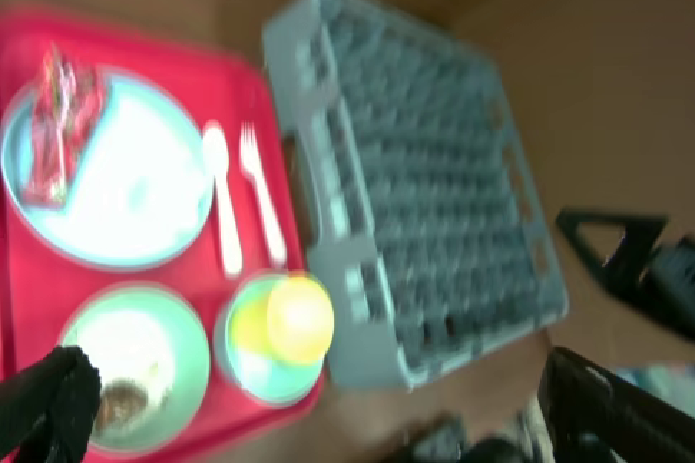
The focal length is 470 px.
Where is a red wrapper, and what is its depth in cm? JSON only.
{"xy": [70, 83], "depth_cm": 40.3}
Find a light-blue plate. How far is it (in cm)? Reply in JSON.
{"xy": [128, 221], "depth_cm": 42.2}
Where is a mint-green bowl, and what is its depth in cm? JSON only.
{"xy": [148, 300], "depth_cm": 38.4}
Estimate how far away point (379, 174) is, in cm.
62.7
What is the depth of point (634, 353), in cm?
82.7
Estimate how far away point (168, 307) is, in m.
0.389
